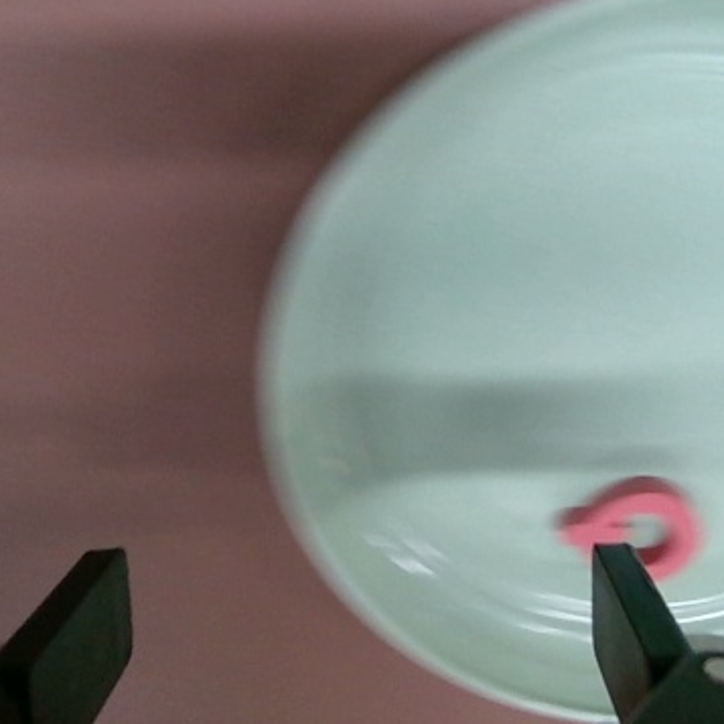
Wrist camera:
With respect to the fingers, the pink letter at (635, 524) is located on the right.
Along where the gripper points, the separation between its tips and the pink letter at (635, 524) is 54 mm.
